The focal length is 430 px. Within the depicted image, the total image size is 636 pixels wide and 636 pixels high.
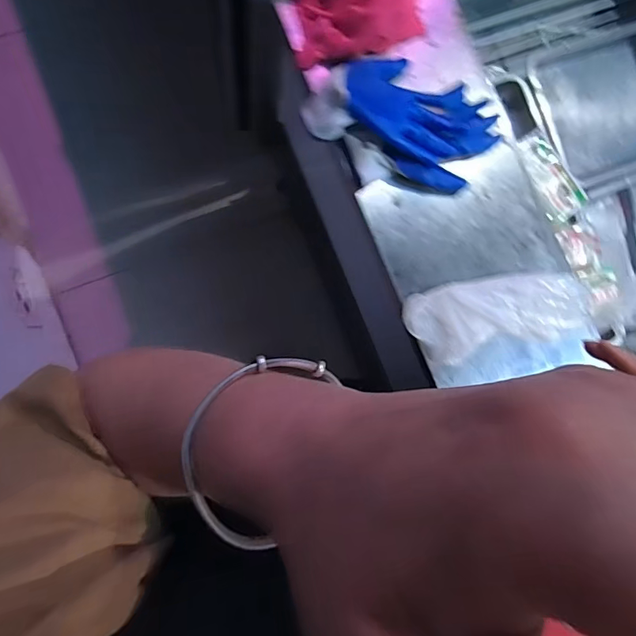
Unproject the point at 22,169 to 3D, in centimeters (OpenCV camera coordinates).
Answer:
(-86.2, -43.6, 123.9)

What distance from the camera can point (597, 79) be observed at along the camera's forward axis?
891 millimetres

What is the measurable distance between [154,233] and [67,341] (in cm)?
39.2

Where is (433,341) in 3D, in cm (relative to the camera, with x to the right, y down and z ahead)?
(14.6, 2.9, 54.9)

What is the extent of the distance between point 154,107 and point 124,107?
9.7cm

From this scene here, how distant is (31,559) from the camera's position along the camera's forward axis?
161 mm

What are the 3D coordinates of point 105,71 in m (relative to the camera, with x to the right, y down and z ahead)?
(-0.685, -0.797, 1.347)

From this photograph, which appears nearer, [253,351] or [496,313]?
[496,313]

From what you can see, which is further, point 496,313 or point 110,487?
point 496,313

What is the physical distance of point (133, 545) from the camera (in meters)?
0.19

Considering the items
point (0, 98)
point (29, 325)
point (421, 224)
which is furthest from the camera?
point (0, 98)

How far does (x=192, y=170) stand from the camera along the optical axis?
1540 millimetres

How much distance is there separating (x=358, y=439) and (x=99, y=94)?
1.61m

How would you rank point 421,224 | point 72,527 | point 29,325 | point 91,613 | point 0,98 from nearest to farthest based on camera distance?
point 91,613, point 72,527, point 421,224, point 29,325, point 0,98

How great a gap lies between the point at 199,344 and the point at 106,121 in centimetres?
79.5

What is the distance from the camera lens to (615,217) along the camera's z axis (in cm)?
90.7

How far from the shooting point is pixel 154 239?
129.7 cm

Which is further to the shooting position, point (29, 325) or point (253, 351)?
point (253, 351)

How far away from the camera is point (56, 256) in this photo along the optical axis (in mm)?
1272

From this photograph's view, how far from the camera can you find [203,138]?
1.54 meters

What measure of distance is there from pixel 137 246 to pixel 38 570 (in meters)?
1.25

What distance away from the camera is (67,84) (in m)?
1.28

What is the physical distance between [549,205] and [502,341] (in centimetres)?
39.3
